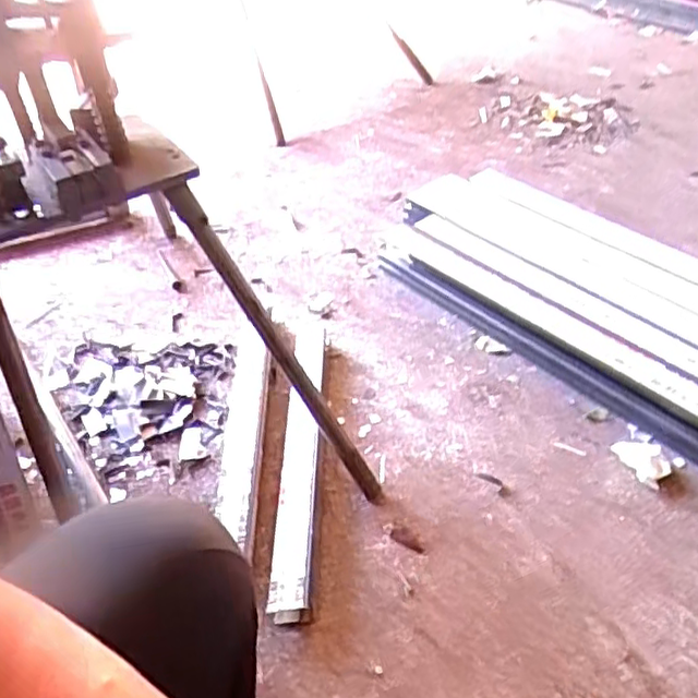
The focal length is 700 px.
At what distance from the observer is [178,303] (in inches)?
46.63

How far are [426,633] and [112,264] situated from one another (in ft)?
2.73

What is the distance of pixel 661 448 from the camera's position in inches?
35.44

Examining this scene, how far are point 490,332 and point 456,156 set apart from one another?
58.4 centimetres

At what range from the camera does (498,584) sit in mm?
793

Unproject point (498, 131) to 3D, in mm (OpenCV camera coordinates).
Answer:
(346, -502, 1609)

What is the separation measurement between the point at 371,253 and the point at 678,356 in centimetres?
56.6

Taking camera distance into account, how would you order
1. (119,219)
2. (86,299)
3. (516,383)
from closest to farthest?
1. (516,383)
2. (86,299)
3. (119,219)

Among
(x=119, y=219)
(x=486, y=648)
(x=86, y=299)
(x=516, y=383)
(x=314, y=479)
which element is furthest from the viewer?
(x=119, y=219)

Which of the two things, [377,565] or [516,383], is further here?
[516,383]

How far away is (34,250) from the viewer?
129.9cm

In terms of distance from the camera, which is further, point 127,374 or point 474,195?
point 474,195

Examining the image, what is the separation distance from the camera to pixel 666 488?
86.4 cm

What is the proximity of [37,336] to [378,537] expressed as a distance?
2.173ft

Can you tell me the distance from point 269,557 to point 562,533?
13.89 inches

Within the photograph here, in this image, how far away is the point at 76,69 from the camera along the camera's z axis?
29.50 inches

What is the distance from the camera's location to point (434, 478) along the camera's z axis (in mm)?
908

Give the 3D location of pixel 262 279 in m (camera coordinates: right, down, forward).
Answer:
(-0.155, -0.124, 1.250)

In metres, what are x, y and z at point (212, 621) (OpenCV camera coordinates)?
(-0.068, 0.136, 0.348)

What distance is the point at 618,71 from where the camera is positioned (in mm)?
1847

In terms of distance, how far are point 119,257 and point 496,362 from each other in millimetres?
699

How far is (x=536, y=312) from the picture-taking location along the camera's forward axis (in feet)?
3.46

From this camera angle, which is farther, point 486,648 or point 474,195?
point 474,195
